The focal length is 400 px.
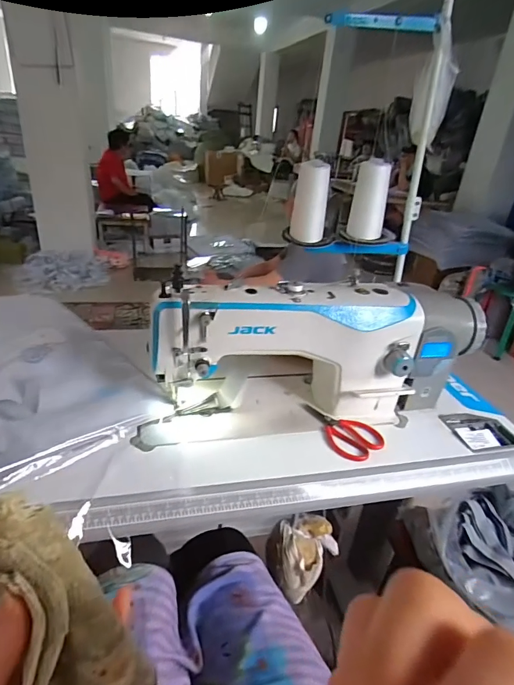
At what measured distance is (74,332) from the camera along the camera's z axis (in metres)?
0.866

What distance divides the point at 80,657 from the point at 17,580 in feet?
0.175

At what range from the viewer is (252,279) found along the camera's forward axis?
1962mm

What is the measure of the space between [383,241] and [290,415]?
0.472m

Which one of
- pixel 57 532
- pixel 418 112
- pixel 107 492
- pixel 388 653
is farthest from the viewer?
pixel 418 112

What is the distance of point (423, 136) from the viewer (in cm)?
84.5

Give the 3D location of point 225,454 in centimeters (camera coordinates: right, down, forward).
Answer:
(-5.1, 18.2, 65.4)

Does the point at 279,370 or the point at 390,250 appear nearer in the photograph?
the point at 279,370

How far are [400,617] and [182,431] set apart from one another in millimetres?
575

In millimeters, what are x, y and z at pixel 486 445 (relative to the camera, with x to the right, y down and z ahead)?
(402, 180, 704)

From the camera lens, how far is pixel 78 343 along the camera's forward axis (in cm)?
83.4

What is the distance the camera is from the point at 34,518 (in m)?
0.219

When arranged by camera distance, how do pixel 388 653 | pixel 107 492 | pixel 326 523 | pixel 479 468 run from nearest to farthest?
pixel 388 653 → pixel 107 492 → pixel 479 468 → pixel 326 523

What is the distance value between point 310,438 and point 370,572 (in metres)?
0.744

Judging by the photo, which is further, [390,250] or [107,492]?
[390,250]

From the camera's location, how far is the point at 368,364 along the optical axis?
0.695 metres

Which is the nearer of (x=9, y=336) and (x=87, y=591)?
(x=87, y=591)

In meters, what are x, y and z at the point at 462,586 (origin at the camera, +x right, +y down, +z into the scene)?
(0.350, 0.415, 0.682)

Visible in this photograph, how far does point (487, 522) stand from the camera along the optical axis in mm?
785

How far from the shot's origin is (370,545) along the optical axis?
1164mm

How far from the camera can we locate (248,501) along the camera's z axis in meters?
0.575

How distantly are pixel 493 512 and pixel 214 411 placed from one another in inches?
23.46

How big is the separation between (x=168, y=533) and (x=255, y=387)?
50.1 cm
